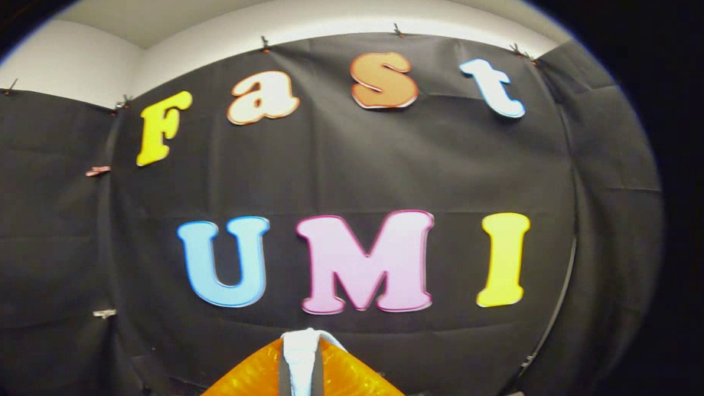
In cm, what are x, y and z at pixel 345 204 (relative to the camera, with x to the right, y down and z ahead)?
(-1.6, 1.8, 65.6)

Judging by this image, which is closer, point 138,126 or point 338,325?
point 338,325

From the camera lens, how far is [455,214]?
24.89 inches

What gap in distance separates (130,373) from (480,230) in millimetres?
1603

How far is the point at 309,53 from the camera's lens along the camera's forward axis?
2.451 ft

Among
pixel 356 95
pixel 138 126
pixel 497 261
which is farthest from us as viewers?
pixel 138 126

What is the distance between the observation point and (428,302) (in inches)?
23.70

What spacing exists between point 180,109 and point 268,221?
0.658m

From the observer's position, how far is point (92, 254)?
589 mm

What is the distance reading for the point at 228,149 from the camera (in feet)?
2.322

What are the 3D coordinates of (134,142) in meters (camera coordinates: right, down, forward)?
(-0.905, -0.334, 0.758)

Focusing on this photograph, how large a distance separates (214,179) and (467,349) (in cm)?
99.0

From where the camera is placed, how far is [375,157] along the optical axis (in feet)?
2.200

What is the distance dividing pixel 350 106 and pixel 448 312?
2.347ft

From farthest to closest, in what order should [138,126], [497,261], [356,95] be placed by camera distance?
[138,126]
[356,95]
[497,261]

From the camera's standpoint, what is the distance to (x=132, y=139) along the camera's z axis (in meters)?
0.762

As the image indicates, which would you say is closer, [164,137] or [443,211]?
[443,211]

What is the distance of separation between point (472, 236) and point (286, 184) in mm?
534

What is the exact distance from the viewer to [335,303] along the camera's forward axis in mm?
617

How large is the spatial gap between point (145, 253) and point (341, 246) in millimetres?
737

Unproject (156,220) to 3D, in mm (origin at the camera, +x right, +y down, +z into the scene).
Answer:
(-688, 65, 692)

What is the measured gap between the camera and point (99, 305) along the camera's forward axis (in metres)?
0.542

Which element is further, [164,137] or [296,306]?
[164,137]
